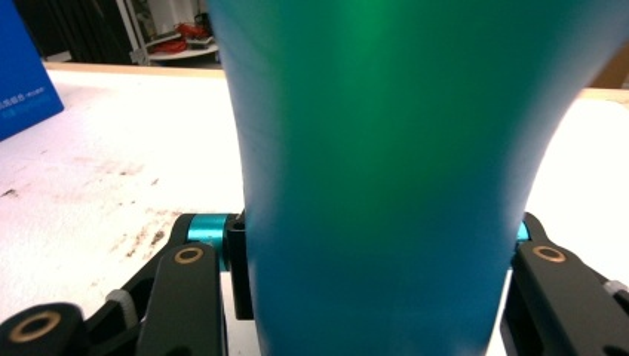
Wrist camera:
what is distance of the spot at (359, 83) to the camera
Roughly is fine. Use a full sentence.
In this image, the depth of the spot at (359, 83) is roughly 4 cm.
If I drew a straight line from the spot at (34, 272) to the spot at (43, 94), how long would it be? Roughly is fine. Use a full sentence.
In the real scene, the spot at (34, 272) and the spot at (43, 94) are separated by 24 cm, point to point.
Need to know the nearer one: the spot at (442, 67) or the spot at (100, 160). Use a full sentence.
Between the spot at (442, 67) and the spot at (100, 160), the one more in the foreground is the spot at (442, 67).
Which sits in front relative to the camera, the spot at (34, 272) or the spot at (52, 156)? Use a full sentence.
Between the spot at (34, 272) and the spot at (52, 156), the lens is nearest to the spot at (34, 272).
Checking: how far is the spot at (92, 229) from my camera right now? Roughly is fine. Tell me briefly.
The spot at (92, 229) is at a depth of 20 cm.
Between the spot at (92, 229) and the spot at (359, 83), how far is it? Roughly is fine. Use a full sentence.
distance from the spot at (359, 83) to the spot at (92, 229) is roughly 22 cm
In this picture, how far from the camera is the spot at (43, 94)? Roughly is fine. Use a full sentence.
Along the camera's viewing axis, the spot at (43, 94) is 33 cm out.
